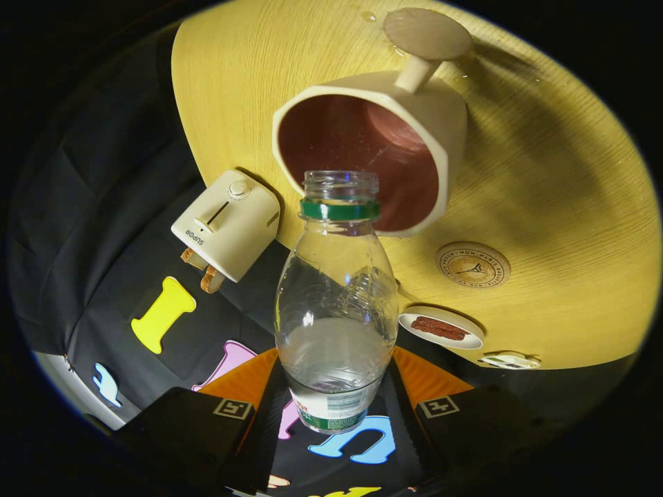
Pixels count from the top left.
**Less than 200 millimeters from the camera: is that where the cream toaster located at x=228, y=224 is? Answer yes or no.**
no

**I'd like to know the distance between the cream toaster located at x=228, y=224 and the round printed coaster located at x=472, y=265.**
340 millimeters

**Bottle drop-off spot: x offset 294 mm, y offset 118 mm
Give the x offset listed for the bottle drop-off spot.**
294 mm

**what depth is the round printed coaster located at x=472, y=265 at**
237 millimeters

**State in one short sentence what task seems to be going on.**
The gripper seems to be pouring from a bottle into a cup.

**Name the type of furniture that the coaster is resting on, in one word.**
Table

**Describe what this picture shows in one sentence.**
A gripper holds a clear plastic bottle in front of a cream cup with a reddish inside, with a small toaster, a round coaster and a small dish nearby on a yellowish wooden surface.

